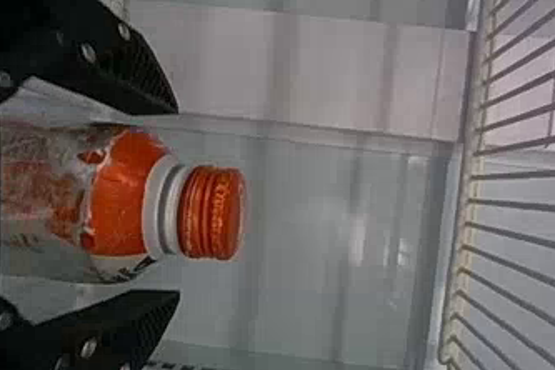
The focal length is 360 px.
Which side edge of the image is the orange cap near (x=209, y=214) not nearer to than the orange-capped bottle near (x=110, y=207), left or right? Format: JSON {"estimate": "left"}
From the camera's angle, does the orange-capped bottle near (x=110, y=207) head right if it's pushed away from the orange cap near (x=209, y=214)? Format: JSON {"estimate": "no"}
